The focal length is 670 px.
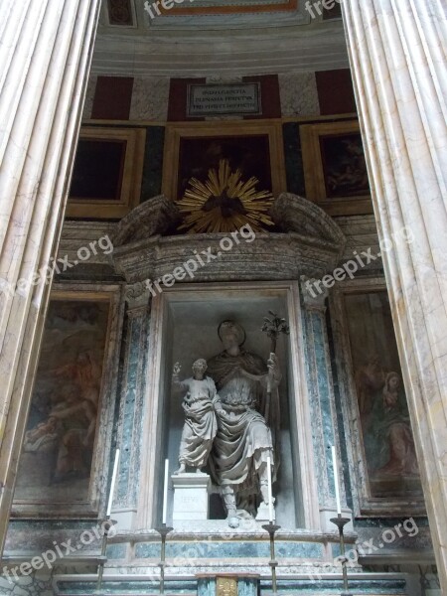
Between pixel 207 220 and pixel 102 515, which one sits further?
pixel 207 220

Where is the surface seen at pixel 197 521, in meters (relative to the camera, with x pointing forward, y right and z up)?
(6.40, -0.25, -2.13)

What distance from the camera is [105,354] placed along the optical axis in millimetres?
7707

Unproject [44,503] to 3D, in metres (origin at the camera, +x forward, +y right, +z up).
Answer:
(6.69, -1.78, -2.04)

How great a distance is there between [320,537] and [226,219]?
4.09 meters

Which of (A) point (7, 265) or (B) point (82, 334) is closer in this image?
(A) point (7, 265)

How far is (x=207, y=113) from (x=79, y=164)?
2040mm

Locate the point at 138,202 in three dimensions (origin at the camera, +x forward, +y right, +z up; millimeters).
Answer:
(8961, -1132, 1278)

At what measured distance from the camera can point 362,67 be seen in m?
4.27

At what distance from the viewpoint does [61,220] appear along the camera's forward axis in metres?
3.76

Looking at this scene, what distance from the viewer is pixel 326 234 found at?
8266mm

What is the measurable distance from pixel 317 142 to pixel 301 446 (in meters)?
4.60

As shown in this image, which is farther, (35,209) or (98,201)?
(98,201)

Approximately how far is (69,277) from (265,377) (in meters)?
2.74

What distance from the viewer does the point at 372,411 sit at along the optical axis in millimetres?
7203

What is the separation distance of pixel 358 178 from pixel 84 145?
3.88 m

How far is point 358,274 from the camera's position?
8.12m

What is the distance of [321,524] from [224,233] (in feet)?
11.5

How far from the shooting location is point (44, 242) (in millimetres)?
3500

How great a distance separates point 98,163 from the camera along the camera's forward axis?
9438 millimetres

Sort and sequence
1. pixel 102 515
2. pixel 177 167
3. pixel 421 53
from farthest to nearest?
pixel 177 167
pixel 102 515
pixel 421 53

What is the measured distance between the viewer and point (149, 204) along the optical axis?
8375mm

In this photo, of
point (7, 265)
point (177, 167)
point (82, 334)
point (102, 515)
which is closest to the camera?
point (7, 265)
